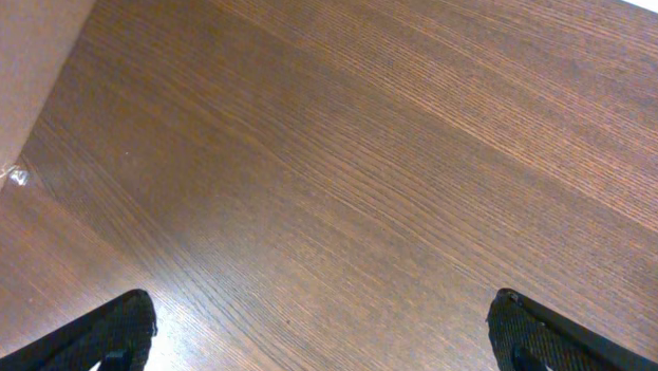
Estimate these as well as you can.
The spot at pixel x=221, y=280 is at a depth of 33.7 centimetres.
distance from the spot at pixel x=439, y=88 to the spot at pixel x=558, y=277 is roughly 18.3 centimetres
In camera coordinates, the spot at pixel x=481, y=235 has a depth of 28.8 centimetres.
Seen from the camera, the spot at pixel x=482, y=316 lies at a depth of 28.4 centimetres.
